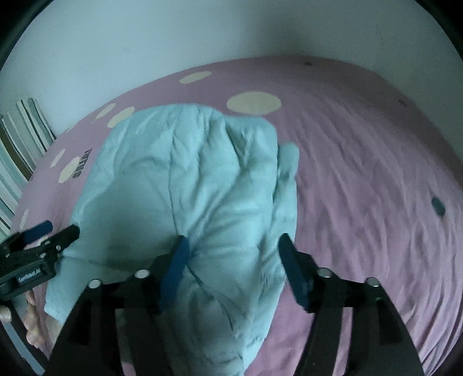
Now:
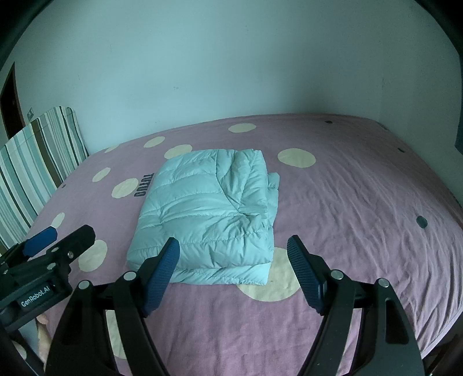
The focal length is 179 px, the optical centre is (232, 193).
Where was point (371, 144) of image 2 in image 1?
[363, 89]
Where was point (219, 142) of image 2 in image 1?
[163, 97]
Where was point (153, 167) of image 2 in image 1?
[95, 140]
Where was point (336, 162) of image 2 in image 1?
[312, 108]
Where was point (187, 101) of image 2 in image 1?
[138, 60]
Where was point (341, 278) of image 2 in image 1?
on the gripper
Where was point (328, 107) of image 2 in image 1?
[308, 50]
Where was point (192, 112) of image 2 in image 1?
[146, 70]
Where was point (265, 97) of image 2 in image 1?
[228, 41]
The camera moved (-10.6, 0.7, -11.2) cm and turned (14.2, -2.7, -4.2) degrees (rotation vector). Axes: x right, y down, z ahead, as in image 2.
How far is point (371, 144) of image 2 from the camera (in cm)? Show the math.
Match in image 1: (363, 89)
Lens distortion: too large to triangulate
Depth ≈ 47.2 cm
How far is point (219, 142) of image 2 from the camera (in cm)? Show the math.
Match in image 1: (163, 97)
Lens distortion: too large to triangulate
Depth ≈ 58.7 cm
